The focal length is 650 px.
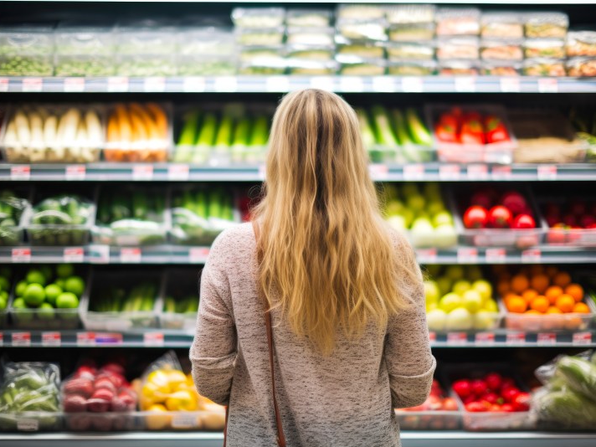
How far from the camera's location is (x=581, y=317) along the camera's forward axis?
298 centimetres

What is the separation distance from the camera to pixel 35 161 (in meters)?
2.98

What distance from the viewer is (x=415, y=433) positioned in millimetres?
2877

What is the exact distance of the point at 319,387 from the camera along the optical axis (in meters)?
1.63

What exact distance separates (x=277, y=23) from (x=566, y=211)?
1.76m

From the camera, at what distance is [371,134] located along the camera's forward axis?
3.20 metres

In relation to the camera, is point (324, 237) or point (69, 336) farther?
point (69, 336)

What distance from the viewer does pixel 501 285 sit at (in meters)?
3.22

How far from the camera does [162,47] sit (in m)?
3.00

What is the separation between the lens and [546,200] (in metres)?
3.45

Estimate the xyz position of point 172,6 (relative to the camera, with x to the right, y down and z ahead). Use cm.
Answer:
(-64, -110, 330)

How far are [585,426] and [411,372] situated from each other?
63.0 inches

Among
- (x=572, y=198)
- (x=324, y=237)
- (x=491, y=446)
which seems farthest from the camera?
(x=572, y=198)

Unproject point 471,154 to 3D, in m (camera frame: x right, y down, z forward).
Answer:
(0.80, -0.32, 2.97)

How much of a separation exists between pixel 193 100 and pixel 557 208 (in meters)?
1.97

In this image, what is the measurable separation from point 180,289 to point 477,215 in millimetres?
1539

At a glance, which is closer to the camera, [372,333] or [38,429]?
[372,333]

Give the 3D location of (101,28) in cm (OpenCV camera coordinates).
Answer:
(-93, -92, 309)

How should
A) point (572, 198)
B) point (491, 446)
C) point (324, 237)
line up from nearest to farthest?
1. point (324, 237)
2. point (491, 446)
3. point (572, 198)

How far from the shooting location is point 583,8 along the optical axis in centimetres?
320

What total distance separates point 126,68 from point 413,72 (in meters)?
1.31

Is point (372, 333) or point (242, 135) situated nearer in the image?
point (372, 333)

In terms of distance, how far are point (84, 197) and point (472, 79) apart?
197 cm
